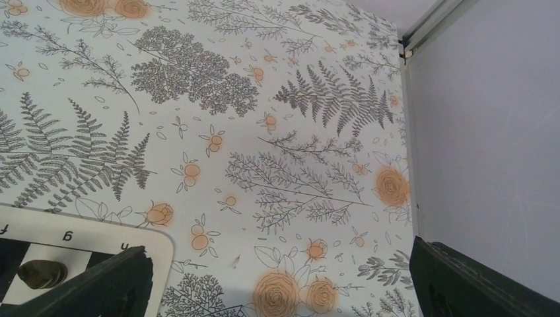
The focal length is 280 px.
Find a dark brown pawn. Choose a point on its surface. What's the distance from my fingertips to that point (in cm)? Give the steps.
Where the fingertips would meet: pixel (287, 261), depth ≈ 9.5 cm
Dark brown pawn: pixel (41, 273), depth ≈ 16.2 cm
Forward = object depth - fingertip depth = 16.2 - 9.5 = 6.7 cm
Right of the fingertips ≈ -14.1 cm
Down from the fingertips ≈ 3.1 cm
Distance = √(forward² + right² + down²) = √(6.7² + (-14.1)² + 3.1²) = 15.9 cm
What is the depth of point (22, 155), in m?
0.208
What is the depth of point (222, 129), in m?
0.269
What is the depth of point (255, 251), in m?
0.240
